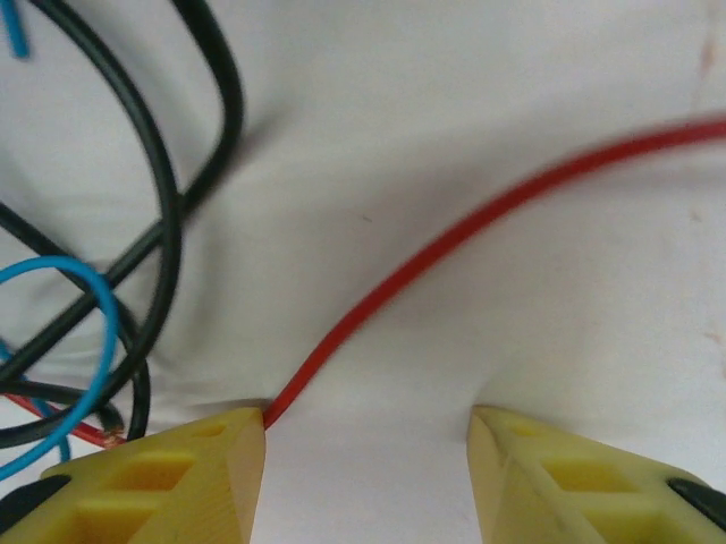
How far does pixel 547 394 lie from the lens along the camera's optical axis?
0.284 feet

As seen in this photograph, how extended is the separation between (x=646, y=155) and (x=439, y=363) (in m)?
0.048

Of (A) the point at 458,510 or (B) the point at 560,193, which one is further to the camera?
(A) the point at 458,510

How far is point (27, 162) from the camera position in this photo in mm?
72

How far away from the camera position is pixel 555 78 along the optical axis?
60 mm

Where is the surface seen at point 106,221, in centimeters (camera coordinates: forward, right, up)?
(7.6, -4.4, 0.9)

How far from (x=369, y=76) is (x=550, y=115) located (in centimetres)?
2.6

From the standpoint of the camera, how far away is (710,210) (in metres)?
0.067

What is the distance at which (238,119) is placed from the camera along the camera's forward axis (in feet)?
0.211

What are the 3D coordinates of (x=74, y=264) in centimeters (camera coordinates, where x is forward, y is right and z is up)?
(7.6, -4.9, 0.1)

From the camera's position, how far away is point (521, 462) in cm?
6.8

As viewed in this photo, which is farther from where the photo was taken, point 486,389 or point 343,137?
point 486,389

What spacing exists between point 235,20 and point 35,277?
0.199 ft

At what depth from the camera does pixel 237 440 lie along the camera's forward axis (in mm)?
77

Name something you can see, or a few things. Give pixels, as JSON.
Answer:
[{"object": "red strand", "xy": [454, 234]}]

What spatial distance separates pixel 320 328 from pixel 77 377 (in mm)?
56

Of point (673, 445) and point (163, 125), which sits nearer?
point (163, 125)

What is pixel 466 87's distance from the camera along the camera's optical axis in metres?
0.062
